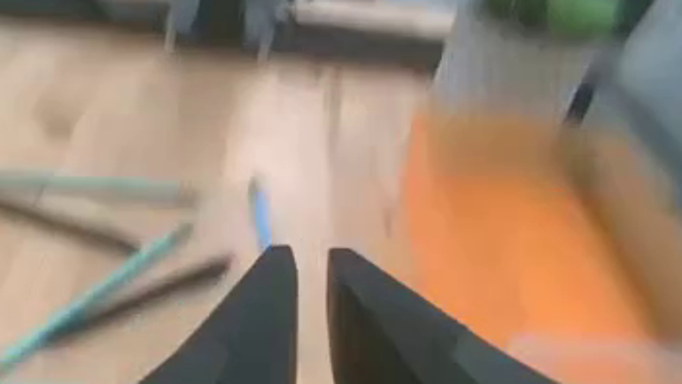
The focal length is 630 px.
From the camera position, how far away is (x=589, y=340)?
49.4 cm

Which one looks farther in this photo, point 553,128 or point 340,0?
point 340,0

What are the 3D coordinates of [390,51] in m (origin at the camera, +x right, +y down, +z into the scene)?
(0.057, -0.172, 0.787)

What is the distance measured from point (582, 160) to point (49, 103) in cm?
51.5

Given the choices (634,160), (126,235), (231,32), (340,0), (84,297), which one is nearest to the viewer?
(84,297)

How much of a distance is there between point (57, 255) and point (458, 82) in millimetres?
408

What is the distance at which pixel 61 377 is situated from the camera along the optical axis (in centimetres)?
36.3

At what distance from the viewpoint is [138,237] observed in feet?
1.527

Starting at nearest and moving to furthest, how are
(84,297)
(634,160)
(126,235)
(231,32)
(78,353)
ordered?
(78,353), (84,297), (126,235), (634,160), (231,32)

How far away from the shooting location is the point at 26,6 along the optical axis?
67.8cm

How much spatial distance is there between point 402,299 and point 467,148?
1.830ft

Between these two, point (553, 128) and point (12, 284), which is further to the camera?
point (553, 128)

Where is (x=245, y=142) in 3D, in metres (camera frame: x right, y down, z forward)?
(-0.093, -0.047, 0.595)

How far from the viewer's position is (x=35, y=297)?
15.75 inches

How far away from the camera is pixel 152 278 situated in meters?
0.438

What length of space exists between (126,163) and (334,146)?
202mm

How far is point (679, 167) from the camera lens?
2.342 metres

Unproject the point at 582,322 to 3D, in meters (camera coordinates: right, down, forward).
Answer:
(0.178, 0.098, 0.507)

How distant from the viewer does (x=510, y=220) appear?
0.587 metres

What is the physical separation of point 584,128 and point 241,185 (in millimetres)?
325

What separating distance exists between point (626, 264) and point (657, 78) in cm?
265.2

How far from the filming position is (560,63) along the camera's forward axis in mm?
618

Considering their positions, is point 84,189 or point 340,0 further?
point 340,0
